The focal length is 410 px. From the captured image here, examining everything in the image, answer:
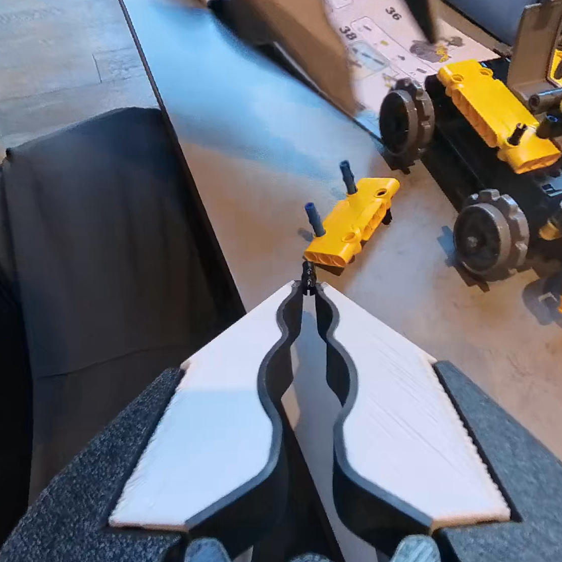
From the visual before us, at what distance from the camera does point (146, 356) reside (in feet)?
0.85

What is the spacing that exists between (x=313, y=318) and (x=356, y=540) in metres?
0.09

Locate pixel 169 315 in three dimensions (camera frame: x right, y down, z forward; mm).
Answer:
(-73, 27, 277)

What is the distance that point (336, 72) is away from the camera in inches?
6.68

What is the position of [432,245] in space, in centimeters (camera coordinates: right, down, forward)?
(7.7, -1.6, 20.2)

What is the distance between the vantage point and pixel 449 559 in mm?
53

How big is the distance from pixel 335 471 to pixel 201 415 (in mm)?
29

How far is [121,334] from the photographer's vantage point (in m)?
0.27

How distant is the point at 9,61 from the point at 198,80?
1.56m

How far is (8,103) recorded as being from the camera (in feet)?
4.44

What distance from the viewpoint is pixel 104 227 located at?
0.31 m

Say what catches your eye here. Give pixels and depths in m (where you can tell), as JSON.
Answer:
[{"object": "small black pin", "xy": [308, 276]}, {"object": "loose yellow panel", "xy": [353, 226], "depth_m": 0.191}, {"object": "open instruction booklet", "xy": [379, 38], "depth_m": 0.297}]

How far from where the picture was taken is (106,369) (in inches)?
9.87

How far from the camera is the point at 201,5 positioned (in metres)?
0.32

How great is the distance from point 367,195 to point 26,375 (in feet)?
0.70
